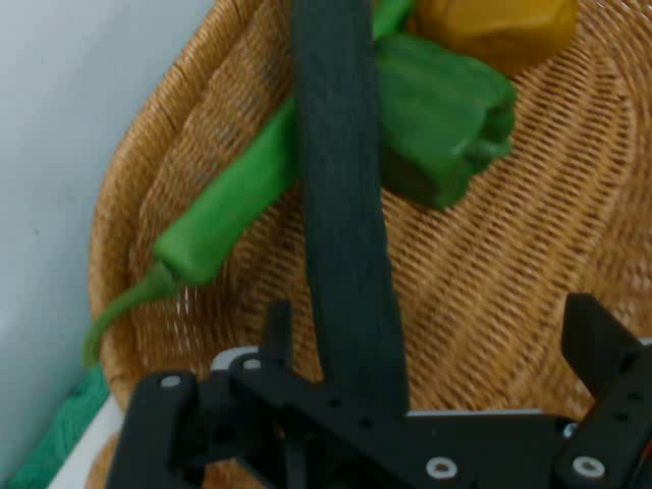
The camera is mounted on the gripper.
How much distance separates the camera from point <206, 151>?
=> 0.322 m.
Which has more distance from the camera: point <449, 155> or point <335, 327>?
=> Point <449, 155>.
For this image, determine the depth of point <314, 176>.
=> 0.245 m.
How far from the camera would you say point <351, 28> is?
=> 0.265 m.
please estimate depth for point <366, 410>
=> 0.113 m.
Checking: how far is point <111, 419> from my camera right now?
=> 0.316 m.
